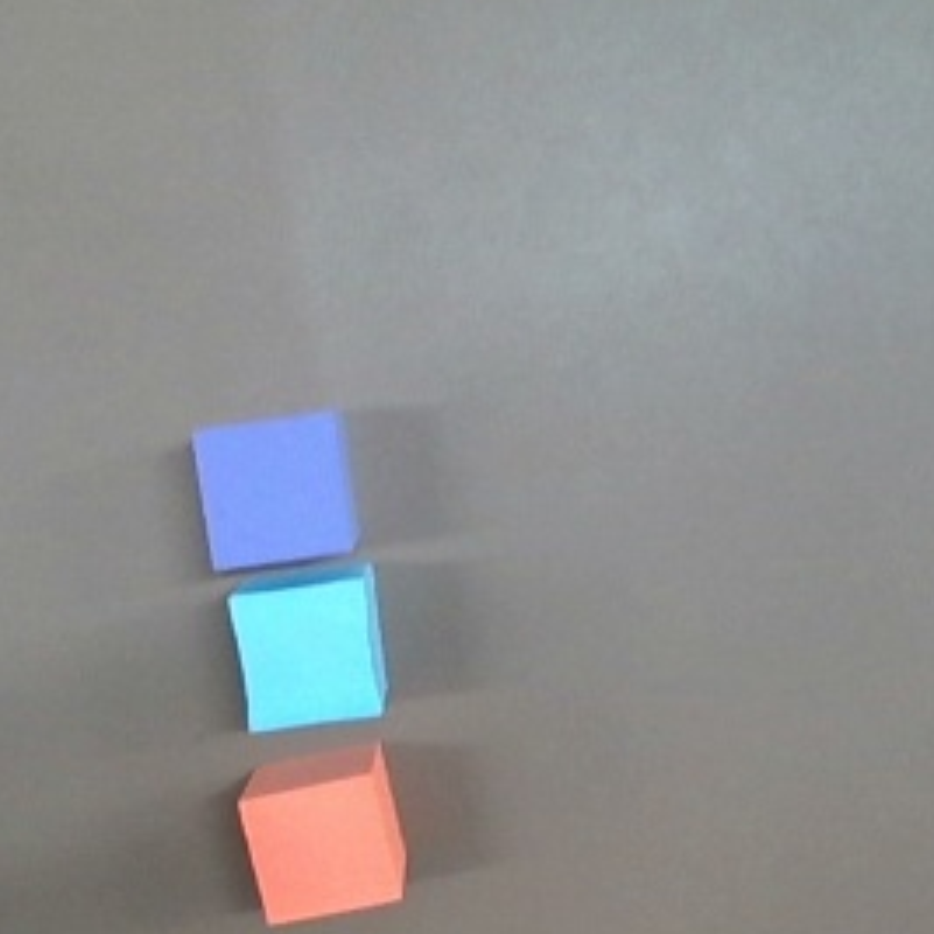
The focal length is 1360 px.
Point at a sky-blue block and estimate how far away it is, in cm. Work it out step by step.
Location: (309, 627)
Endpoints: (299, 570), (318, 723)
Apparent size = √((318 - 299)² + (723 - 570)²) = 154 px
Physical size ≈ 6.8 cm
Depth = focal length · physical size / apparent size = 1360 · 6.8 / 154 = 60.1 cm
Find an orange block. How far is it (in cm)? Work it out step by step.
Location: (323, 834)
Endpoints: (248, 851), (398, 817)
Apparent size = √((398 - 248)² + (851 - 817)²) = 154 px
Physical size ≈ 6.9 cm
Depth = focal length · physical size / apparent size = 1360 · 6.9 / 154 = 60.9 cm
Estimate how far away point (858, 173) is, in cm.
59.7
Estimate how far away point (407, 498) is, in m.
0.632
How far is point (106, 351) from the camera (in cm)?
62.1
